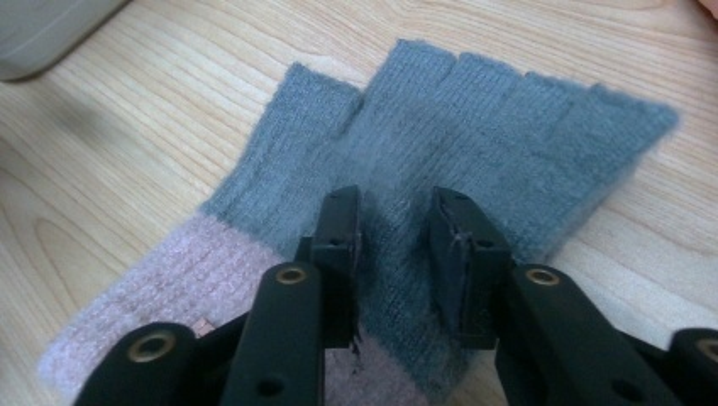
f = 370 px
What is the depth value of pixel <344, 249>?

7.2 cm

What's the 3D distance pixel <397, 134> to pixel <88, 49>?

17.7 cm

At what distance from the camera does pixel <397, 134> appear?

11.7 cm

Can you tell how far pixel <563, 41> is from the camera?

14.8 cm

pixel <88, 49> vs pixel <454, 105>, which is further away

Pixel <88, 49>

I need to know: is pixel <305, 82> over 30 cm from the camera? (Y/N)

N

